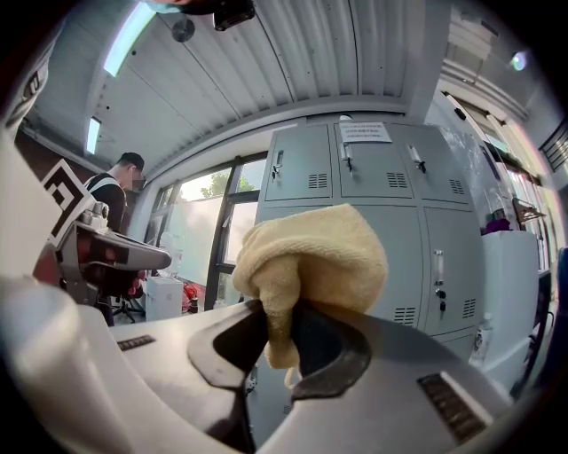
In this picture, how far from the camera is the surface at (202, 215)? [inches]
Close to 69.6 inches.
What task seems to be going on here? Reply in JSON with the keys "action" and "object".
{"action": "holding up with a gripper", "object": "yellow cloth"}
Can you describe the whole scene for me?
A gripper holds a pale yellow cloth in front of a bank of grey lockers, seen through a wide fisheye lens. On the left, a person in a dark cap and dark top stands near some equipment and large windows. The room has a ribbed ceiling with bright strip lights.
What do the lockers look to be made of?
Painted metal
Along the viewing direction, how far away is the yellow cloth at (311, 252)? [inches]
3.1 inches, roughly.
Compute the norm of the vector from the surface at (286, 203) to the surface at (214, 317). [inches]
I get 17.8 inches.
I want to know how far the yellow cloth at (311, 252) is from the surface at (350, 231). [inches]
Around 1.4 inches.
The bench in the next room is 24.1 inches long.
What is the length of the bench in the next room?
24.1 inches
